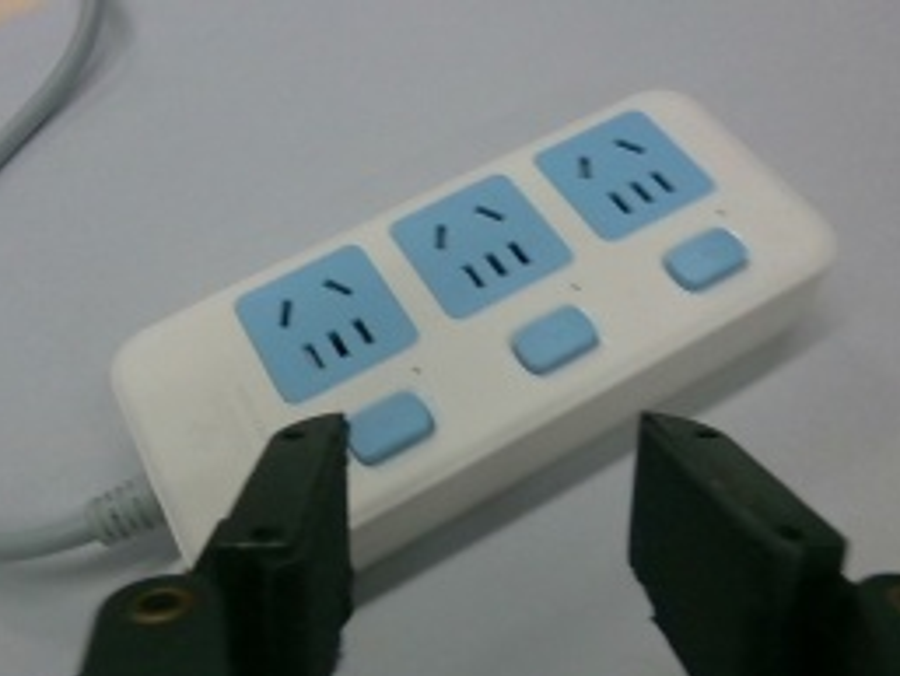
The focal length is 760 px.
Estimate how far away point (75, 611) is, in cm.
18.3
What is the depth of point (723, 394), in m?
0.198
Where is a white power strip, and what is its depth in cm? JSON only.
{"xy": [551, 288], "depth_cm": 17.9}
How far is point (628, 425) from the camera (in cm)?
19.5
